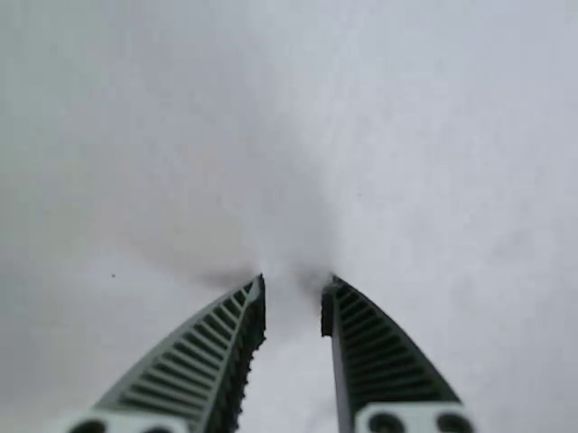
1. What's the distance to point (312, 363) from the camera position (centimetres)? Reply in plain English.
Point (312, 363) is at a depth of 13.2 centimetres.
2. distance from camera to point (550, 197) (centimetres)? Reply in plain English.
Point (550, 197) sits 12.0 centimetres from the camera.
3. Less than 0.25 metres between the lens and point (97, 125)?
yes
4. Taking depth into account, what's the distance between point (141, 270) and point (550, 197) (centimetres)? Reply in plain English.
A string stretched from point (141, 270) to point (550, 197) would measure 12.2 centimetres.
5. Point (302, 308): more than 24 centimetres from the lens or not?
no
